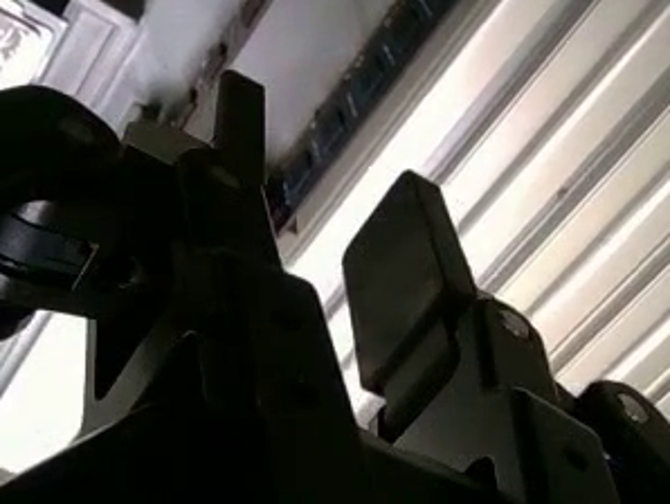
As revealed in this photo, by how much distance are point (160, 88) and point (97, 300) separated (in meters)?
0.14

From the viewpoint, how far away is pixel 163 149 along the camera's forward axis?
12.0 centimetres

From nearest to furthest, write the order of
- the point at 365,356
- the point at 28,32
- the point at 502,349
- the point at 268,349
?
the point at 268,349 < the point at 502,349 < the point at 365,356 < the point at 28,32

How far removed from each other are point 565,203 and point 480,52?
5.8 cm

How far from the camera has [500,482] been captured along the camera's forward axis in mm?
95

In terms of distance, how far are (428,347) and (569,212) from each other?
163 millimetres

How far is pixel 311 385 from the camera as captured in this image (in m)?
0.08

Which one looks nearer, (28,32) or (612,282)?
(28,32)

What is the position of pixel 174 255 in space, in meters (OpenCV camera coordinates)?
(-0.019, 0.000, 0.104)

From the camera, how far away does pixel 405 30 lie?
217 mm

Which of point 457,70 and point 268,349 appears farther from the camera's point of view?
point 457,70

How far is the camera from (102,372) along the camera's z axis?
0.342 ft

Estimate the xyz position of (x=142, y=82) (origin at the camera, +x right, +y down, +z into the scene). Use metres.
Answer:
(-0.052, -0.046, 0.235)

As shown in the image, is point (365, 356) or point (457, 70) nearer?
point (365, 356)

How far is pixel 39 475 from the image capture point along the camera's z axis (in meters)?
0.07

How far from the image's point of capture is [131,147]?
114 millimetres

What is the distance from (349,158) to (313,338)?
0.16 metres

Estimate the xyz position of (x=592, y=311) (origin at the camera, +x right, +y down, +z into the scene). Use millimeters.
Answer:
(84, 19, 299)

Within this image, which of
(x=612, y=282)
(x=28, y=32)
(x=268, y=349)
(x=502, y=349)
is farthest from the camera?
(x=612, y=282)

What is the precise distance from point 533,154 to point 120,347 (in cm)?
18.4

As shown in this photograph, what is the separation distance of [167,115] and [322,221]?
60mm

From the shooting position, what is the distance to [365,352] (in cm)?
13.8

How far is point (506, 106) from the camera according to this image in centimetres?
25.5
